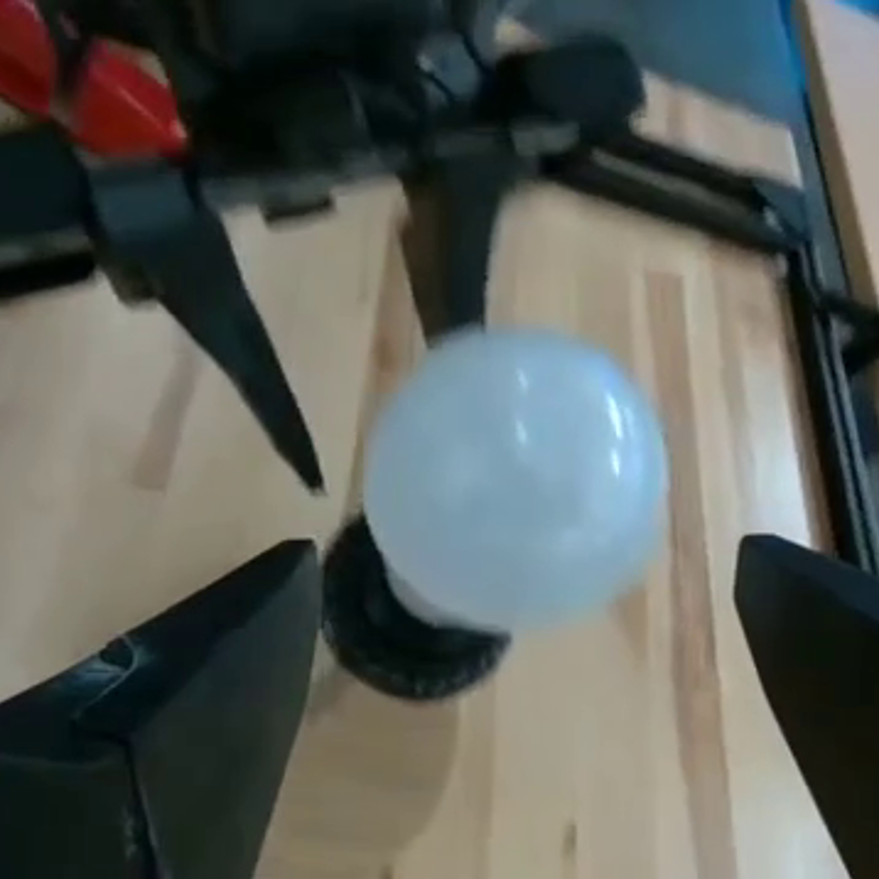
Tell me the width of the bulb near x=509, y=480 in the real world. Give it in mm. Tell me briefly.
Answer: I'd say 55 millimetres.
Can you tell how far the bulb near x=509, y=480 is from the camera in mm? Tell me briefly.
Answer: About 135 millimetres from the camera.
